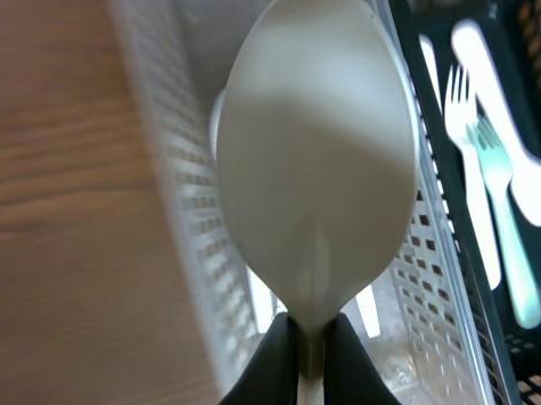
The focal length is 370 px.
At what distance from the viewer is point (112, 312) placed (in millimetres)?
268

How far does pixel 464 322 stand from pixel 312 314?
13.4 cm

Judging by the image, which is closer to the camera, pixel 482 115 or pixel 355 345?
pixel 355 345

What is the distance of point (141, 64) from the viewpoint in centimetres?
26.6

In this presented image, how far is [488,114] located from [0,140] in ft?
1.112

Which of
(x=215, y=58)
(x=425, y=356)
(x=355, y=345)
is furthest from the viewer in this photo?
(x=215, y=58)

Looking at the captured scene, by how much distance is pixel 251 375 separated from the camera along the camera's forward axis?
0.062 meters

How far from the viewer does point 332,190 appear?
3.03 inches

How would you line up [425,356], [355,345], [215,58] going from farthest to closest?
[215,58] → [425,356] → [355,345]

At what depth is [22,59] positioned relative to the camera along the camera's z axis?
26.9cm

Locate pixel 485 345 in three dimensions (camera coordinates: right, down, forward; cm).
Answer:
(10.6, 7.1, 17.2)

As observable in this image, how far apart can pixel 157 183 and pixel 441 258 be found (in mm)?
190

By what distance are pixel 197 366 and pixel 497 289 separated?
22.1 cm

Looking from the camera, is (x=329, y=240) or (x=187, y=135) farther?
(x=187, y=135)

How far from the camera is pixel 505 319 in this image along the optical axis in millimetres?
251

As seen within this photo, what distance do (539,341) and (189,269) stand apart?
0.259 metres

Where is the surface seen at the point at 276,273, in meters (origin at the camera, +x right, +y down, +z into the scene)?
(0.001, 0.016, 0.084)

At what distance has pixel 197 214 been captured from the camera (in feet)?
0.872

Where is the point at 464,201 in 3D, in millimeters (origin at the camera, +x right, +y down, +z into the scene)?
(96, 0, 175)

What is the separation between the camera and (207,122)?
0.870 ft

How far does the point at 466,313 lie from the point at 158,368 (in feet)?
0.679

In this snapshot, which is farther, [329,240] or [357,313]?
[357,313]

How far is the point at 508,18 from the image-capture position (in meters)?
0.244
